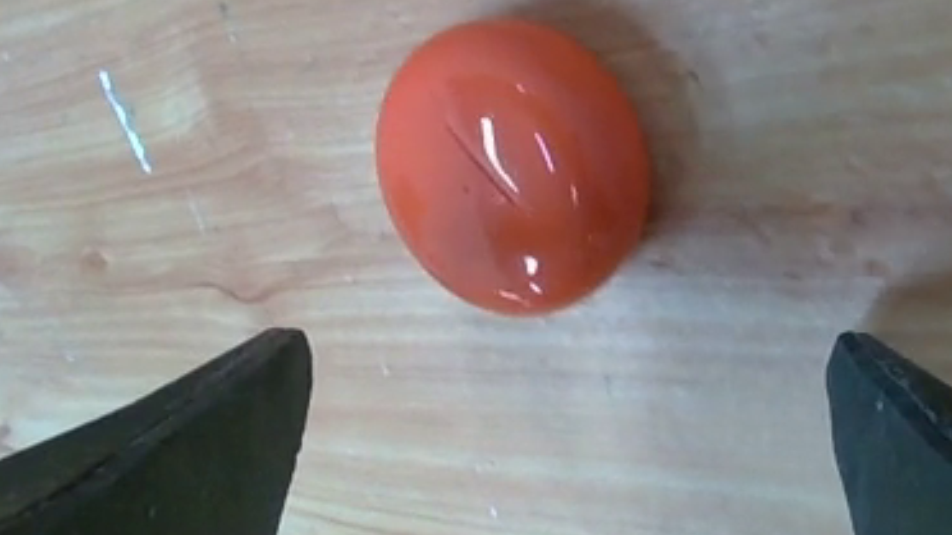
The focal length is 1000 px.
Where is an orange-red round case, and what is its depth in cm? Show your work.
Pixel: (515, 203)
Opposite edges: (429, 38), (595, 288)
Size in the image = √((595 - 429)² + (288 - 38)²) = 300 px
True size ≈ 4.7 cm
Depth = focal length · true size / size in the image = 1000 · 4.7 / 300 = 15.7 cm
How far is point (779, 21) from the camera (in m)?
0.144
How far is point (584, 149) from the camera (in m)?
0.146
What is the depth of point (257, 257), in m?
0.225
